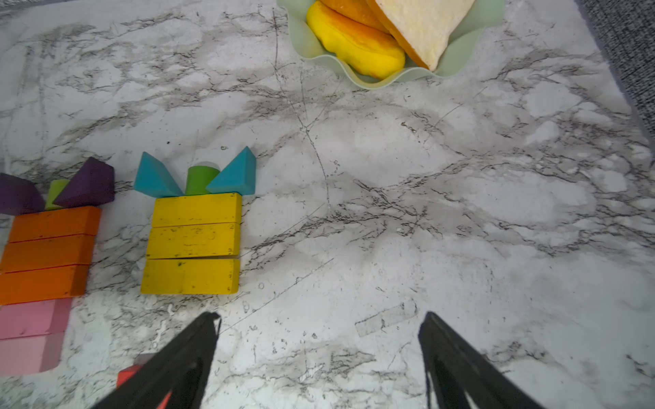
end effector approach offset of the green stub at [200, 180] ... 167 mm
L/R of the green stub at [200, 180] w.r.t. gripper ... left
